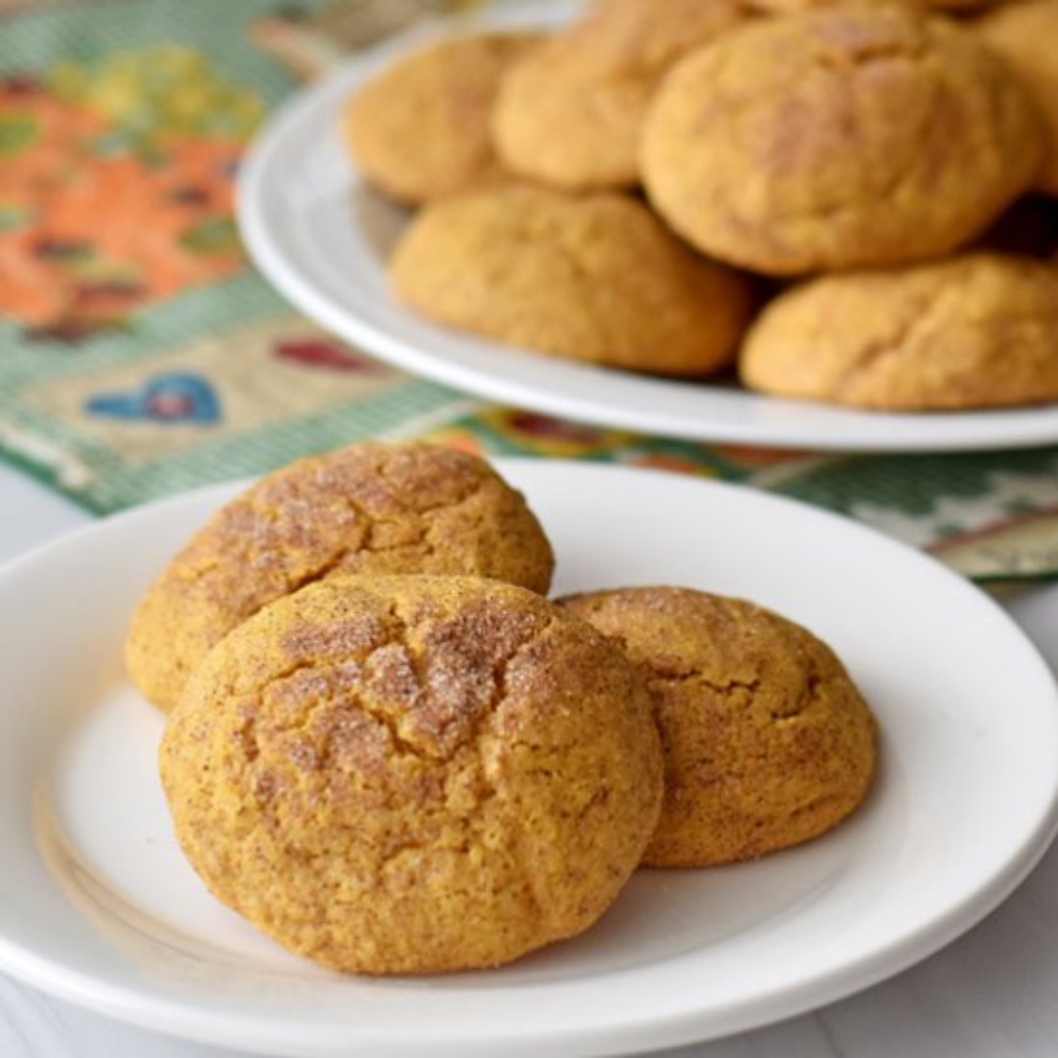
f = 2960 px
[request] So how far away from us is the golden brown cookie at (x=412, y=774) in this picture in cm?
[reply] 40.6 centimetres
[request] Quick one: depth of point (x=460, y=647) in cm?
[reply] 41.8 centimetres
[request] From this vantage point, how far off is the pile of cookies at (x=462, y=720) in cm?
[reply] 41.0 centimetres
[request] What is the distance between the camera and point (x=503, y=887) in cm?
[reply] 40.6 centimetres
